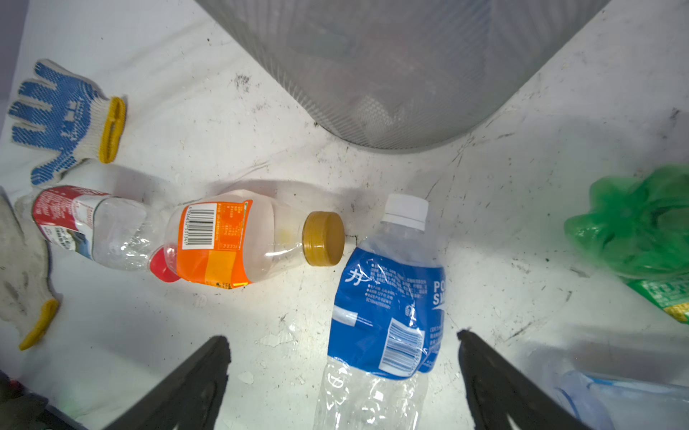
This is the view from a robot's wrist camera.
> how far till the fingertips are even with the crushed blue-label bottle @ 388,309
Around 5.1 centimeters.
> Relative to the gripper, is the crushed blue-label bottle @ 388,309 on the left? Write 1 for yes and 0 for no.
0
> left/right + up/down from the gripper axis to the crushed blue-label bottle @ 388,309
Right: 3.2 centimeters / down: 3.8 centimeters.
